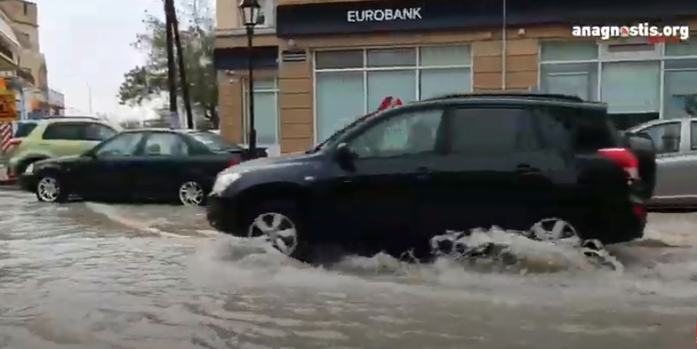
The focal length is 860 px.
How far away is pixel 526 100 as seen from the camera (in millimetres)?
8141

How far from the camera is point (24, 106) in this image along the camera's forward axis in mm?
50031

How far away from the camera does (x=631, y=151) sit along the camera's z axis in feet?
26.0

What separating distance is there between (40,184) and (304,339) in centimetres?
1106

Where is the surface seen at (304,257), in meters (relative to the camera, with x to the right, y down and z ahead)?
(-0.43, 0.81, 8.48)

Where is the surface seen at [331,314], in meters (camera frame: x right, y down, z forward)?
(-0.12, 1.04, 6.45)

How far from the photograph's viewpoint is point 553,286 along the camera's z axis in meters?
7.24

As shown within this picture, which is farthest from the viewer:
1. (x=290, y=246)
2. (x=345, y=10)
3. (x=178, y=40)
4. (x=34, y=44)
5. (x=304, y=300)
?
(x=34, y=44)

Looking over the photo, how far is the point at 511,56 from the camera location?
64.4 feet

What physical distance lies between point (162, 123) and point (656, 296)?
37701mm

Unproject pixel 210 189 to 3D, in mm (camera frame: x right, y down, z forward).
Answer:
(-2303, 251, 14398)

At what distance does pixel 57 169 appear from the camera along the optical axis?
604 inches

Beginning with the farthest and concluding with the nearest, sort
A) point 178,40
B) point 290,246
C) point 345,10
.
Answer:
point 178,40
point 345,10
point 290,246

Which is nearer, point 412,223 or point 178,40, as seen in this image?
point 412,223

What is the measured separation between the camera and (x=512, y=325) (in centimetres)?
602

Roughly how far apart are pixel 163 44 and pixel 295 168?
41.1m

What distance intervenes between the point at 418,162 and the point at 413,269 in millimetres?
987

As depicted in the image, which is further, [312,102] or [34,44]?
[34,44]

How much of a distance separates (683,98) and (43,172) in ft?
44.4

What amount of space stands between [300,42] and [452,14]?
12.3 ft

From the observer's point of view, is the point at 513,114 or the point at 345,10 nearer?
the point at 513,114

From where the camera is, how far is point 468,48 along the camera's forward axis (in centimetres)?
2009

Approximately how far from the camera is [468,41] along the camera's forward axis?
19906mm
